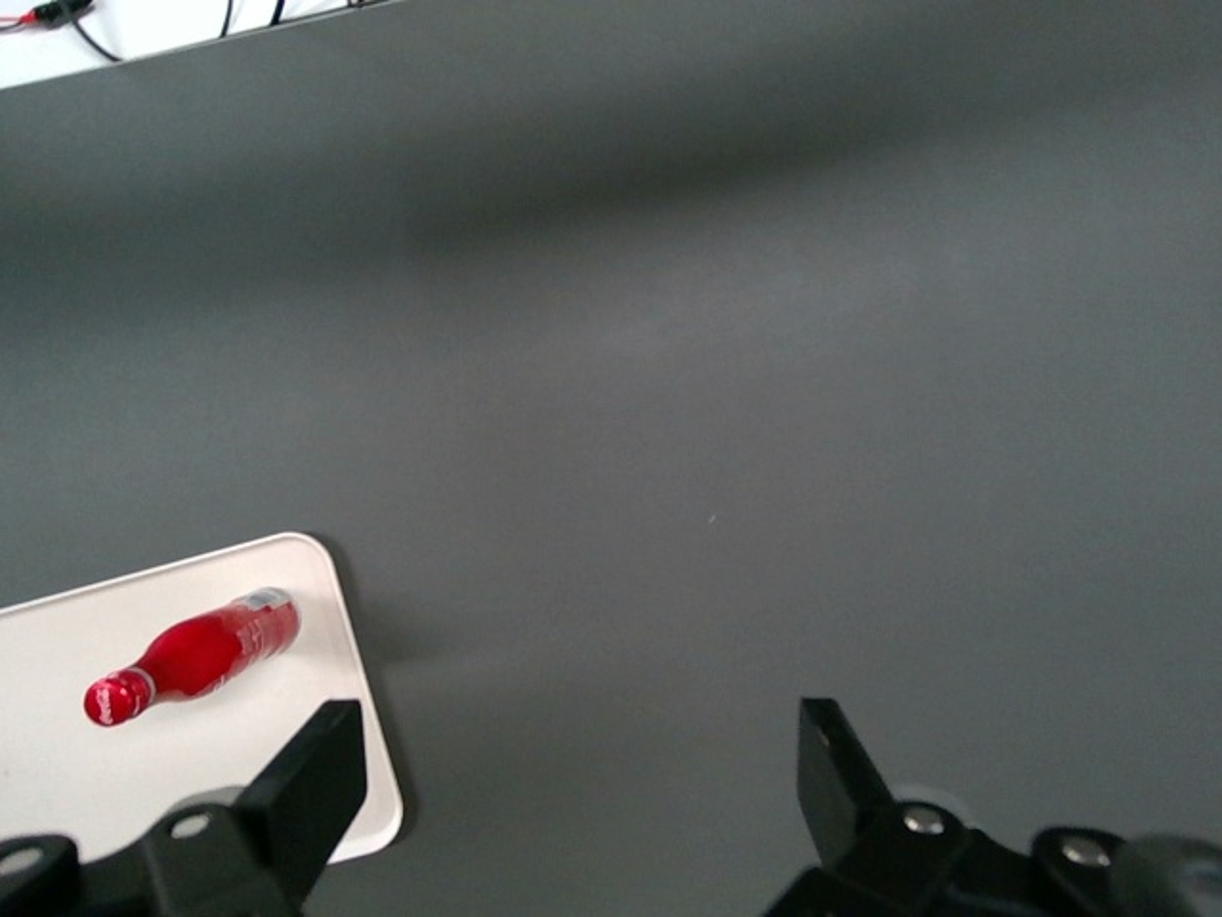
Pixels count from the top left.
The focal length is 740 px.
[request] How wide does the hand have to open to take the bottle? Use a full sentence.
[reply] The bottle is roughly 4.8 centimetres across.
